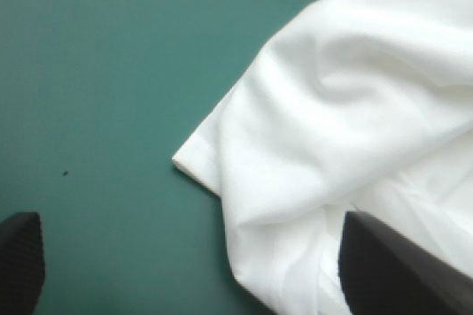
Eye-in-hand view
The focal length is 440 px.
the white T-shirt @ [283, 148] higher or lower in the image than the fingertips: higher
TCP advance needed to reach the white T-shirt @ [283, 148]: 10.3 cm
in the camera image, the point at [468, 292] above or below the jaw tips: below
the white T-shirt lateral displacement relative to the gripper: right 4.7 cm
